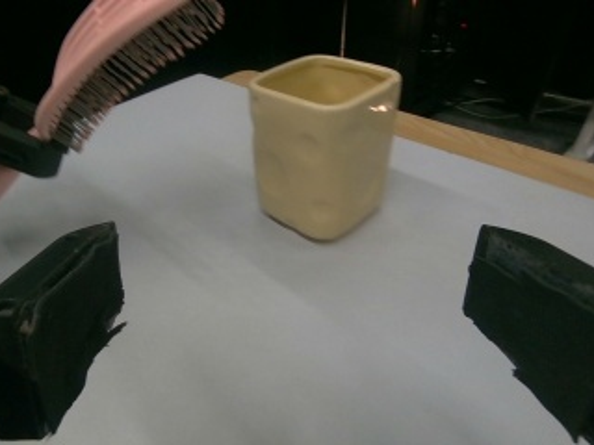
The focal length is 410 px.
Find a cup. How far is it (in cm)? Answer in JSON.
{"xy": [333, 93], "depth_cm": 31.6}
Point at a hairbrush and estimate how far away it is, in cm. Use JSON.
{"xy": [130, 34], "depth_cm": 19.2}
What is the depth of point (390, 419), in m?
0.202
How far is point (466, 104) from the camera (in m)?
1.793
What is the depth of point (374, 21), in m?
1.433
